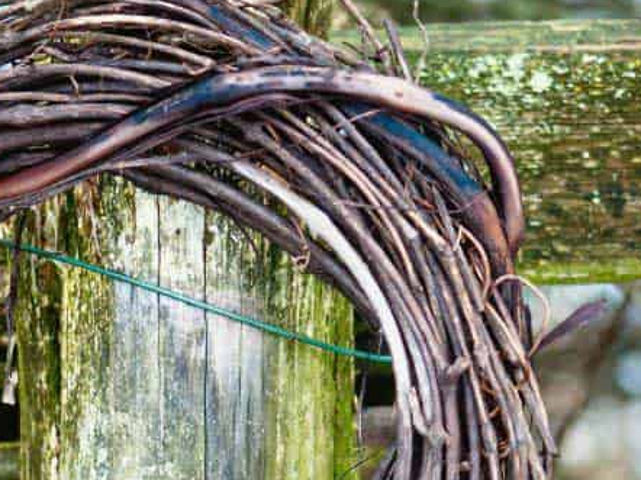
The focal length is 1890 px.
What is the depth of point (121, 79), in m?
0.81
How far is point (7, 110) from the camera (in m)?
0.81
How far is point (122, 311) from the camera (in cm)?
88.3
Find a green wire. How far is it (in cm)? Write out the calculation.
Location: (202, 305)
Edge pixels: (13, 245), (386, 364)
Apparent size = sqrt((386 - 13)^2 + (364 - 245)^2) = 392 px
Actual size ≈ 18.2 cm
Depth = focal length * actual size / apparent size = 1890 * 18.2 / 392 = 87.8 cm
